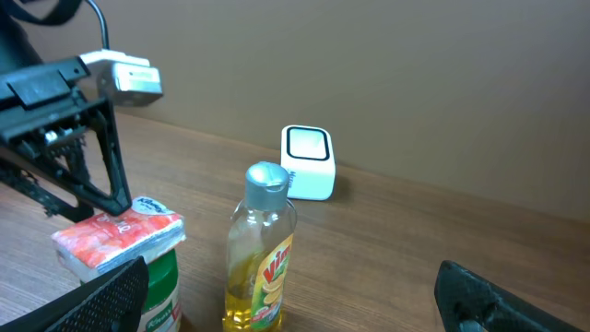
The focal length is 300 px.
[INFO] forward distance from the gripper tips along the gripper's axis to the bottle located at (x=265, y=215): 10.4 cm.
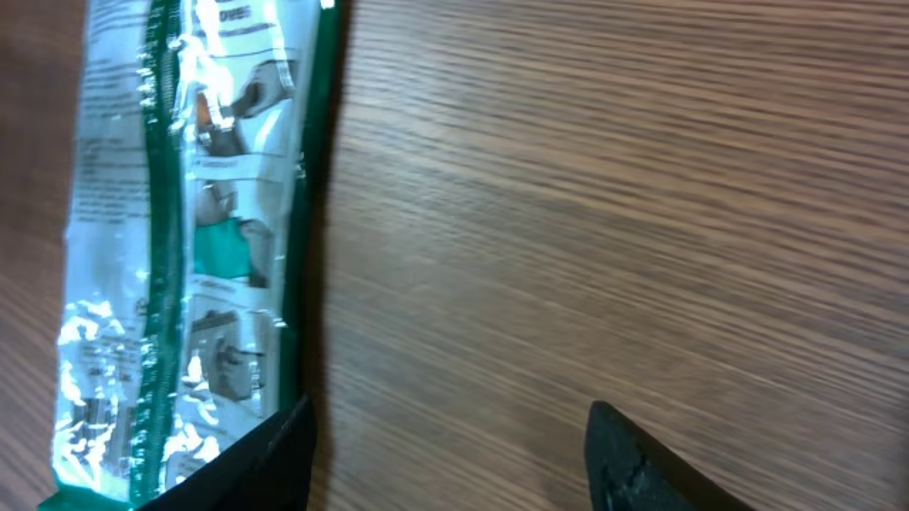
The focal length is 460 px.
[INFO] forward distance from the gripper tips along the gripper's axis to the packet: 11.8 cm.
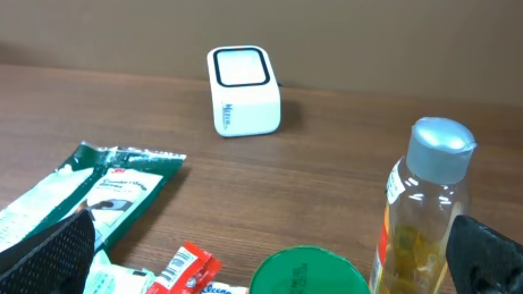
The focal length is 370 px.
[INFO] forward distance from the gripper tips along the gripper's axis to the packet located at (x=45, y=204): 20.5 cm.
